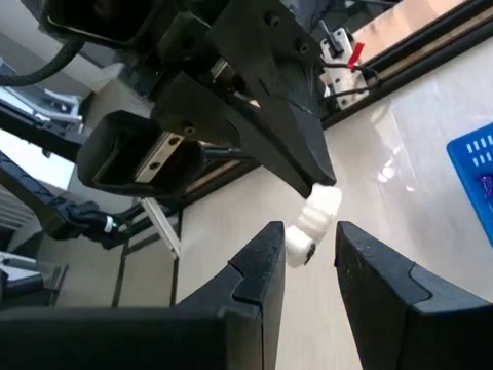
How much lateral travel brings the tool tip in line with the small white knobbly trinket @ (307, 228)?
0.3 cm to the left
